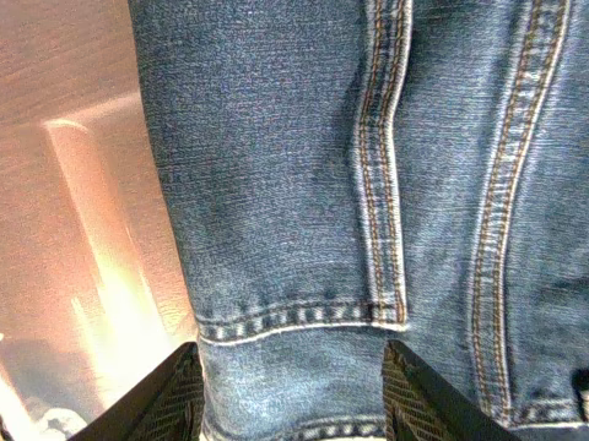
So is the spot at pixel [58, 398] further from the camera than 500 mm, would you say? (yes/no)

No.

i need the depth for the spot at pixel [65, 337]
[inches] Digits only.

10.5

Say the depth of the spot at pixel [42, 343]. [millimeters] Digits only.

270

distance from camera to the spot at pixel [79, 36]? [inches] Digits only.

7.7

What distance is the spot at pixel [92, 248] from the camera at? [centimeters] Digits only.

23.8

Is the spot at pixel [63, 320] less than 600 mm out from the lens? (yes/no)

Yes.

